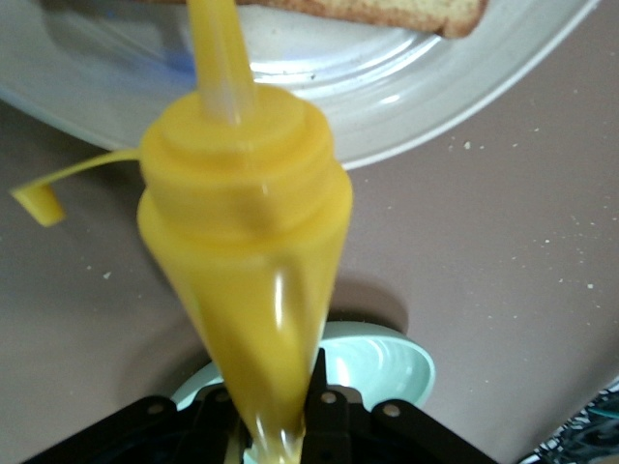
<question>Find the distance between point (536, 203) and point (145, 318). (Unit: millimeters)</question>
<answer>225 millimeters.</answer>
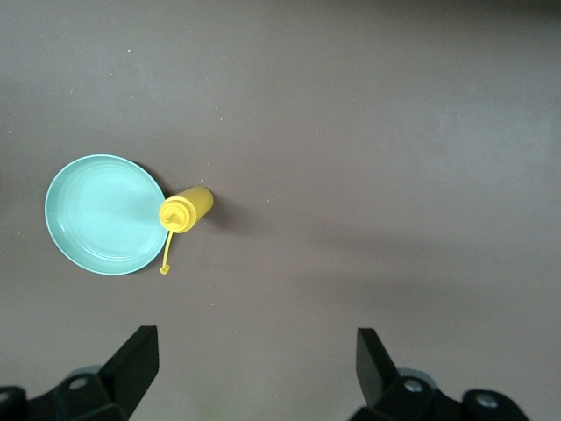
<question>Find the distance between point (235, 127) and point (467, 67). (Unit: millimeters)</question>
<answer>380 millimeters.</answer>
